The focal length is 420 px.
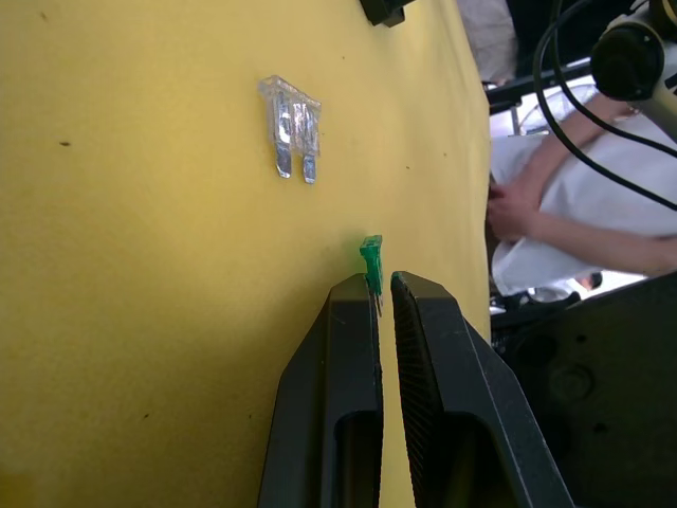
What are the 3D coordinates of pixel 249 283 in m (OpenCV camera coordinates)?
(-0.017, 0.007, 0.082)

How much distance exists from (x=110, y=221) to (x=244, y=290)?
2.7cm

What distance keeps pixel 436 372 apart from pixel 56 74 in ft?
0.234

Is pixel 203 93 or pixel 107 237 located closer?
pixel 107 237

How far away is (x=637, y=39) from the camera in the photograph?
1.000 ft

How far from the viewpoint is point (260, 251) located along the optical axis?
87 millimetres

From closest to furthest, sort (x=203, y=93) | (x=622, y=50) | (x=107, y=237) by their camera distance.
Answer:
(x=107, y=237)
(x=203, y=93)
(x=622, y=50)

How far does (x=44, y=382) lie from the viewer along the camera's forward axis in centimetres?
5.3

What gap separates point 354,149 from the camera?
13.4 centimetres

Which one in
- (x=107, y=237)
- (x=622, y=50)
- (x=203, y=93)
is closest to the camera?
(x=107, y=237)

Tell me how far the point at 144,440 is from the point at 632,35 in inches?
15.63

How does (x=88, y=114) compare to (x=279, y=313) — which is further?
(x=279, y=313)

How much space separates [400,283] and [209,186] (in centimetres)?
4.4

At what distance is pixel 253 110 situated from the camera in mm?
95

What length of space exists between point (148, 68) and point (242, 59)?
0.028m

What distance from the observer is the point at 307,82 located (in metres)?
0.116

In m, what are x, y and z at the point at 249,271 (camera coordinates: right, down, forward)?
(-0.018, 0.004, 0.082)

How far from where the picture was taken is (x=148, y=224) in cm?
6.7

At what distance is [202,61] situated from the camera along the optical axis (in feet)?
0.278

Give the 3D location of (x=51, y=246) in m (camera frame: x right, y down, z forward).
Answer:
(-0.038, 0.000, 0.055)

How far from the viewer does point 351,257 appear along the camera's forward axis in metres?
0.118

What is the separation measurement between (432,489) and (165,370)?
0.046 m
